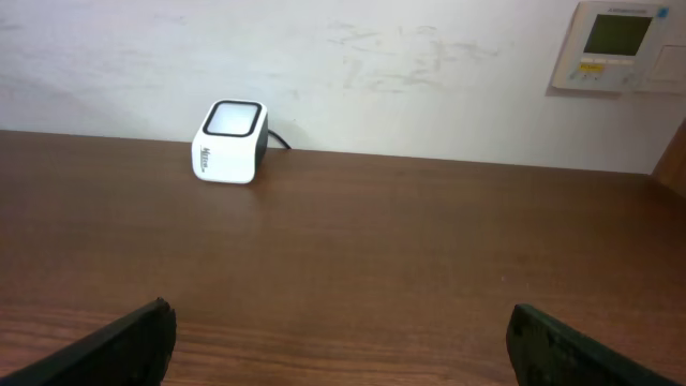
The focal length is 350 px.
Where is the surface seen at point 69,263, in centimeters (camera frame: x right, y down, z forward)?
(-26.9, 7.1, 34.2)

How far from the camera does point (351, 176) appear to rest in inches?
21.71

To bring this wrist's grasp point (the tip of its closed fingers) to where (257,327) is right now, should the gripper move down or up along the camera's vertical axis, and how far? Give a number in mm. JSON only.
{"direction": "down", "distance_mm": 79}

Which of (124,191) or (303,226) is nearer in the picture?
(303,226)

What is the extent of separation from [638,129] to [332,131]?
1.747 feet

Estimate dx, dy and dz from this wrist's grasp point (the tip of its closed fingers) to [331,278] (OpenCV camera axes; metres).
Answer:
(-0.008, 0.051, 0.253)

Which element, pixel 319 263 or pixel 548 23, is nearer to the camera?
pixel 319 263

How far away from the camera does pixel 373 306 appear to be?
319mm

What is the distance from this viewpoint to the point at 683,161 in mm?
584

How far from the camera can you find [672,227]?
1.563 ft

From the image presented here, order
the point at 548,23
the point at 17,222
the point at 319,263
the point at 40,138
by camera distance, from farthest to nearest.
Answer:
the point at 40,138, the point at 548,23, the point at 17,222, the point at 319,263

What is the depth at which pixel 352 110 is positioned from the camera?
599 millimetres

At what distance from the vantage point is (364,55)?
554mm

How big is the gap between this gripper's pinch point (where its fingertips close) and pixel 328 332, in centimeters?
21.2

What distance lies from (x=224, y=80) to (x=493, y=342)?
0.53m

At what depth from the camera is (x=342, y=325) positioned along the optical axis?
0.30 metres

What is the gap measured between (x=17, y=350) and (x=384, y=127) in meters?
0.53

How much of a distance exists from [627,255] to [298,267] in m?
0.39

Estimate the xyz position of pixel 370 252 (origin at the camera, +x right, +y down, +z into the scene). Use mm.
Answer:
(34, 68, 387)

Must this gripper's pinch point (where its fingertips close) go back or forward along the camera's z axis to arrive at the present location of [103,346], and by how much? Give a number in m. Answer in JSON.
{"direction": "back", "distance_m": 0.028}

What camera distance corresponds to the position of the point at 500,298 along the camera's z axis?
337mm

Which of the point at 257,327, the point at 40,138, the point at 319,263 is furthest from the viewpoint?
the point at 40,138

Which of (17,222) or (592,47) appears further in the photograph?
(592,47)

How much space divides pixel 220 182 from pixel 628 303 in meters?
0.51

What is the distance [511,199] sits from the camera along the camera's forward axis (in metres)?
0.52

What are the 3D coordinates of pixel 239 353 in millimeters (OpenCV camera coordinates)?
(-78, 125, 268)

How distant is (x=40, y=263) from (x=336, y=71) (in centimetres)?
45.5
